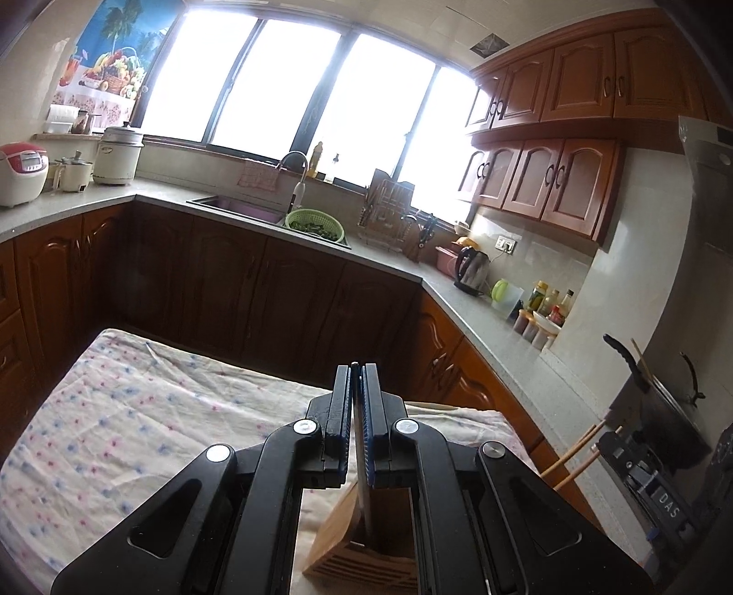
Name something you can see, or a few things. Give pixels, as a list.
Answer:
- thin metal utensil [362,462]

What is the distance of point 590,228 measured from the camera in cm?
68.9

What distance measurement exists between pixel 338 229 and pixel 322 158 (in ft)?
1.737

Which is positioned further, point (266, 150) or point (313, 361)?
point (266, 150)

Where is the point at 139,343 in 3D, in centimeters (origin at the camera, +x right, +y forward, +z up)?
(-33.3, 34.6, -6.7)

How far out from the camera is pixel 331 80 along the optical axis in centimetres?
148.9

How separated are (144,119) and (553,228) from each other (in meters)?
2.667

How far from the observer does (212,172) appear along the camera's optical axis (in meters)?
1.476

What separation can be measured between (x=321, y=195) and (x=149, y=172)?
4.031ft

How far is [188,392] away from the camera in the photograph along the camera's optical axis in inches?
12.69

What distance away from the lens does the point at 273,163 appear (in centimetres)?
164.9

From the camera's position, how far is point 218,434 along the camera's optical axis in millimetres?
287

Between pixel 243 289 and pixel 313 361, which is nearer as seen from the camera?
pixel 243 289

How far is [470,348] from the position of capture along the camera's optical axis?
835 mm

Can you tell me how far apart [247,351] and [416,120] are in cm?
183.3

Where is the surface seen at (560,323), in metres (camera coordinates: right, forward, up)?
(0.852, 0.927, -0.096)

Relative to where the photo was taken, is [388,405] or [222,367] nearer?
[388,405]

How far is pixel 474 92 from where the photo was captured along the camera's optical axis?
4.687 ft
